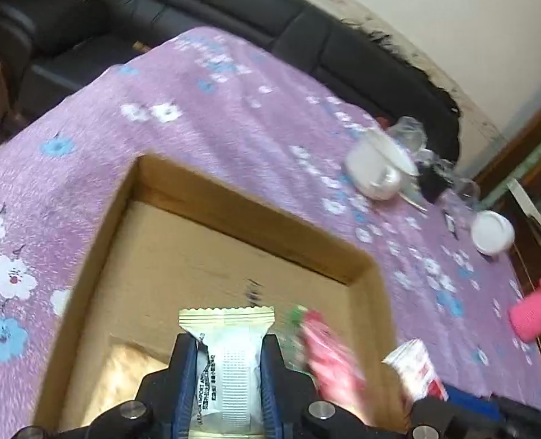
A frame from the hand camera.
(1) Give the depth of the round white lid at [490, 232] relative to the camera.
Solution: 0.579 m.
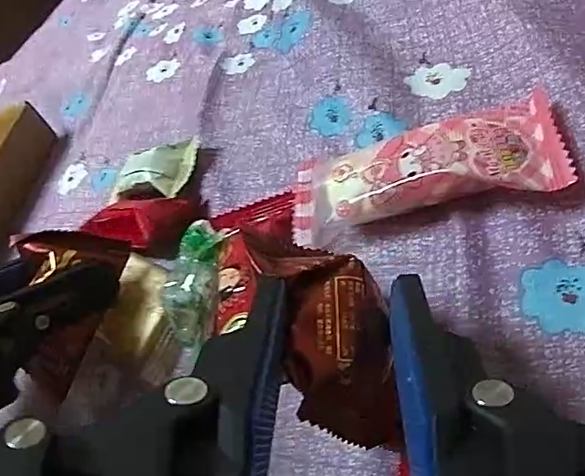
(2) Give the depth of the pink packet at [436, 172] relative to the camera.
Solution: 0.152 m.
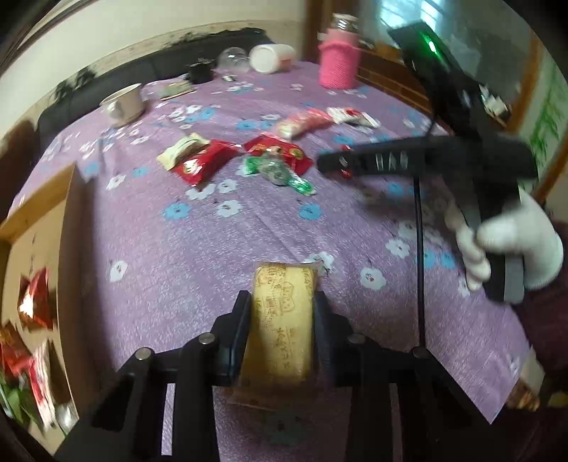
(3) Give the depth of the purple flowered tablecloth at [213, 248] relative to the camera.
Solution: 0.148 m.
